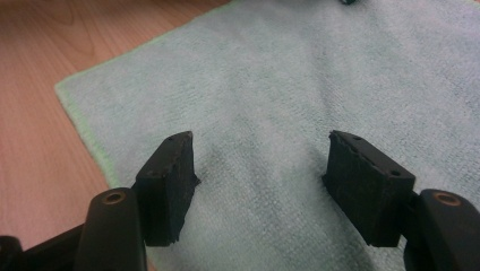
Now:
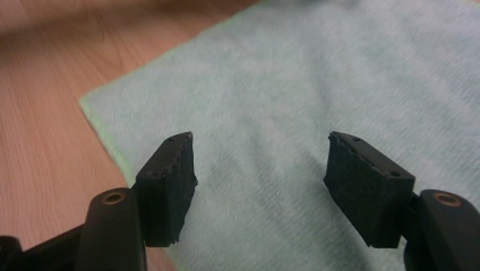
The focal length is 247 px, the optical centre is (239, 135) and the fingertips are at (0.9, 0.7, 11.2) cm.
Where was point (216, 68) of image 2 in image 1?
[211, 59]
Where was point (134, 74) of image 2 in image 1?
[119, 60]
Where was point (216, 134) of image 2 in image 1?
[209, 133]
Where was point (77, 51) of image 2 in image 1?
[40, 32]
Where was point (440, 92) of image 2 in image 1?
[444, 95]
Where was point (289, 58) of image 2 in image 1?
[289, 52]
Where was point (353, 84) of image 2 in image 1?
[355, 84]
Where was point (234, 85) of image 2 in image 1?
[230, 79]
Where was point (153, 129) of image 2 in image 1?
[139, 124]
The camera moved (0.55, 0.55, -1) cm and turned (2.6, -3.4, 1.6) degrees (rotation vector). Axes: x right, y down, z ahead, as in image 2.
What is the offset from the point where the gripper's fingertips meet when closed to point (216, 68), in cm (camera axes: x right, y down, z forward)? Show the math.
In image 1: (211, 59)
Lens distortion: small
With the camera's turn undone = (211, 59) rotated by (-2.6, 3.4, -1.6) degrees = (224, 72)
Parallax in x = 224 - 216 = 8 px, too small to triangulate
Depth ≈ 16.0 cm
Right of the camera = (x - centre x) * depth / focal length = (216 - 239) * 16.0 / 247 = -1.5 cm
Down from the camera = (y - centre y) * depth / focal length = (68 - 135) * 16.0 / 247 = -4.3 cm
Offset = (right, down, depth) - fingertips = (-1.5, -4.3, 16.0) - (0.9, 0.7, 11.2) = (-2.4, -5.0, 4.8) cm
Would the fingertips close on that exact spot? no
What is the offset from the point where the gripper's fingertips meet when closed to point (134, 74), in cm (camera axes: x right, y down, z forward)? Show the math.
In image 1: (119, 60)
Lens distortion: small
With the camera's turn undone = (119, 60) rotated by (-2.6, 3.4, -1.6) degrees = (136, 77)
Parallax in y = 77 - 74 = 3 px, too small to triangulate
Depth ≈ 16.5 cm
Right of the camera = (x - centre x) * depth / focal length = (134 - 239) * 16.5 / 247 = -7.0 cm
Down from the camera = (y - centre y) * depth / focal length = (74 - 135) * 16.5 / 247 = -4.1 cm
Offset = (right, down, depth) - fingertips = (-7.0, -4.1, 16.5) - (0.9, 0.7, 11.2) = (-7.9, -4.8, 5.3) cm
Would the fingertips close on that exact spot? no
